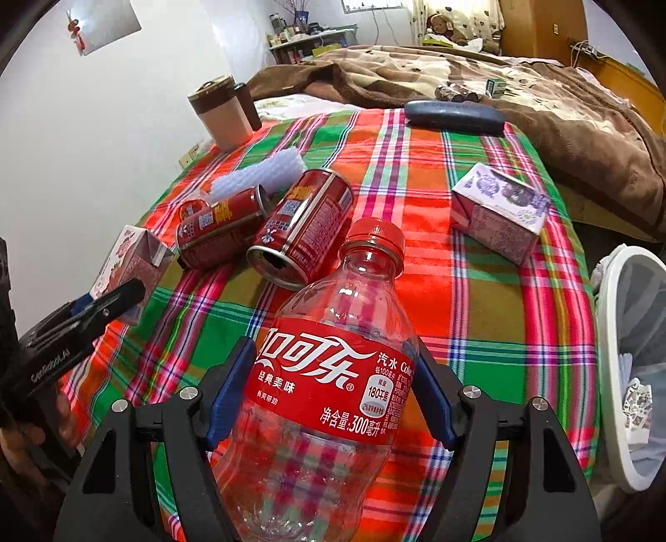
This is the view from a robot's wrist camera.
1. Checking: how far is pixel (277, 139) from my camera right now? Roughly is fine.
Approximately 0.36 m.
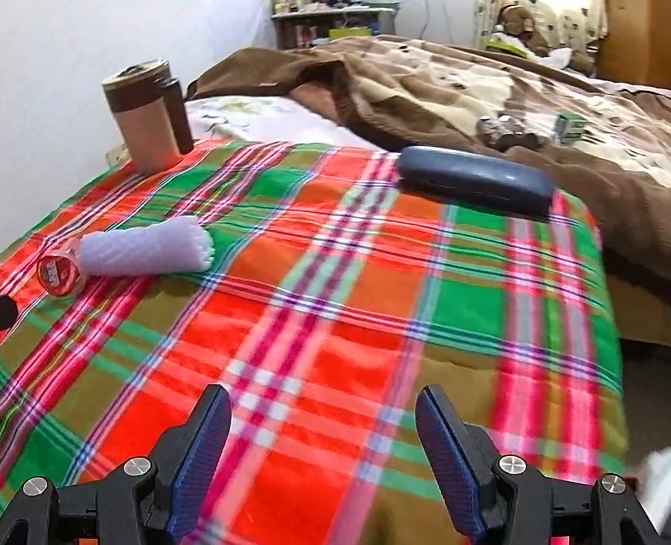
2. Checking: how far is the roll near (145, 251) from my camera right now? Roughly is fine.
Approximately 0.23 m.
